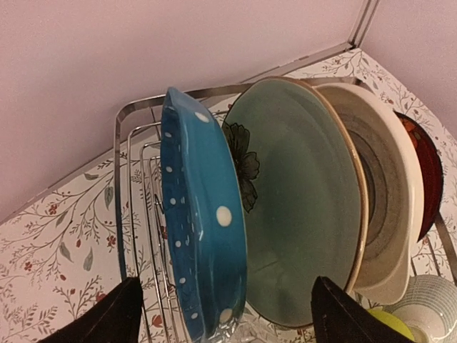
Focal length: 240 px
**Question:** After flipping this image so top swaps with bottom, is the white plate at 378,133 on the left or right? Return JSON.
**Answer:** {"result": "right"}

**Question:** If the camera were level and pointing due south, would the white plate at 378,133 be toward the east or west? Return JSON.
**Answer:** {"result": "west"}

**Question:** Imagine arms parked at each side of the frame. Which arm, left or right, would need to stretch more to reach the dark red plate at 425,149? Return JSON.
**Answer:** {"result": "left"}

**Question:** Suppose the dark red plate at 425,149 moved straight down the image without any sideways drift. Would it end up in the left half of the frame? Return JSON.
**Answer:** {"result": "no"}

